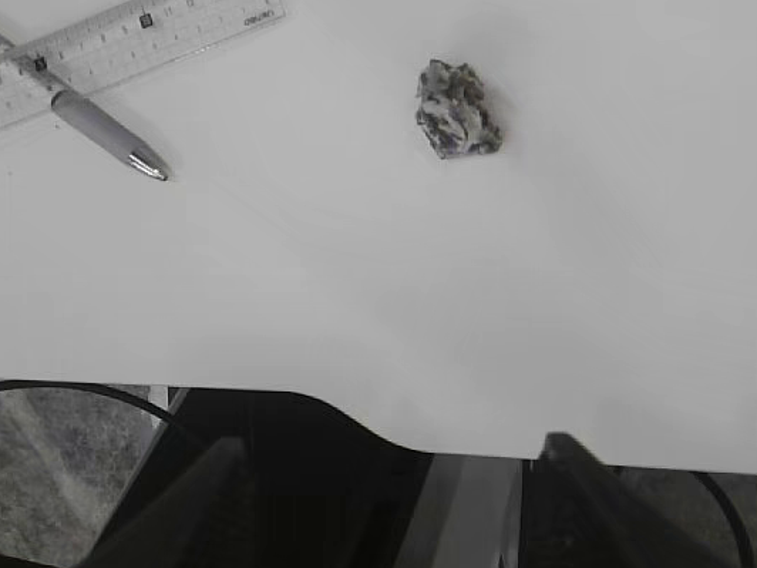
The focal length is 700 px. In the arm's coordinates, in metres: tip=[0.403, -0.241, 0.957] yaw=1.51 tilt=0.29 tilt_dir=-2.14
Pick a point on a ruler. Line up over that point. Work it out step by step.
Ruler: at (152, 30)
Where the gripper would land: (484, 255)
Gap right in the picture ≈ -0.138 m
Gap up in the picture ≈ 0.085 m
Picture right, in the arm's axes = (cos(yaw), sin(yaw)) = (cos(1.51), sin(1.51)) = (0.061, 0.998)
Picture up, in the arm's axes = (-sin(yaw), cos(yaw)) = (-0.998, 0.061)
Move = gap right × picture right + gap up × picture up = -0.138 × (0.061, 0.998) + 0.085 × (-0.998, 0.061) = (-0.093, -0.133) m
Goal = tip + move = (0.403, -0.241) + (-0.093, -0.133) = (0.310, -0.374) m
Length of the move = √((-0.093)² + (-0.133)²) = 0.162 m
Already lined up (within 0.02 m)? 0.162 ≥ 0.02, so no
